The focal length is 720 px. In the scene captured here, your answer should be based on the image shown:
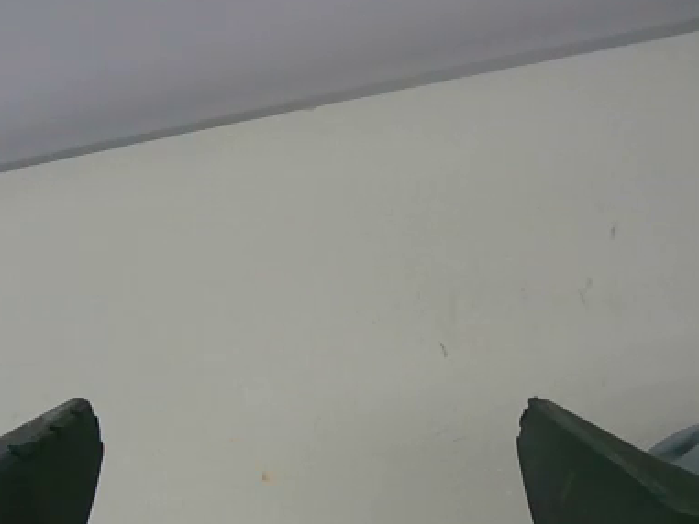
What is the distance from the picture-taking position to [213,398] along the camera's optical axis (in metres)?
0.516

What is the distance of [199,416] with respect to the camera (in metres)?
0.509

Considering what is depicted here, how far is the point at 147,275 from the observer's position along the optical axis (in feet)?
2.007

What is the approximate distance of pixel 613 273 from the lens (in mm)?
499

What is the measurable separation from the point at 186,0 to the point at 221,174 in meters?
0.152

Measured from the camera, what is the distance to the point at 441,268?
0.539m

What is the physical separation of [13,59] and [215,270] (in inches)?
11.90

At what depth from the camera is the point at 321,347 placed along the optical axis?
1.709 ft

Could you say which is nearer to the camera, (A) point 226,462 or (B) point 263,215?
(A) point 226,462

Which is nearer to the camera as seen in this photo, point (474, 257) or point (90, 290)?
point (474, 257)

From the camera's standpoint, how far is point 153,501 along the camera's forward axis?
475mm

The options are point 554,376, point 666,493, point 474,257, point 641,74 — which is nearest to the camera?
point 666,493

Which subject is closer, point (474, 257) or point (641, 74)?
point (474, 257)

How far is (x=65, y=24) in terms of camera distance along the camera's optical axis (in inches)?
25.86

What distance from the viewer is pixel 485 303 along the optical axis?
0.510 metres

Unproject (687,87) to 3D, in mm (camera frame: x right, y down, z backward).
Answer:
(267, -137, -590)

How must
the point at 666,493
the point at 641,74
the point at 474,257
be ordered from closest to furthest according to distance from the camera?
the point at 666,493 < the point at 474,257 < the point at 641,74

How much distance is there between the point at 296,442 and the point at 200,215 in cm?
25.2

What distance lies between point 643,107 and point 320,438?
36.7 centimetres

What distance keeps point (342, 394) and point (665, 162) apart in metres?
0.297

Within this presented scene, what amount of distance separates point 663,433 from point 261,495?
0.827ft

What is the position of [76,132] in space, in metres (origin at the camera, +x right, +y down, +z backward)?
(-0.288, -0.136, -0.753)

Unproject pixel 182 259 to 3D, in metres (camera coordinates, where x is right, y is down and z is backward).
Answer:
(-0.144, -0.002, -0.614)
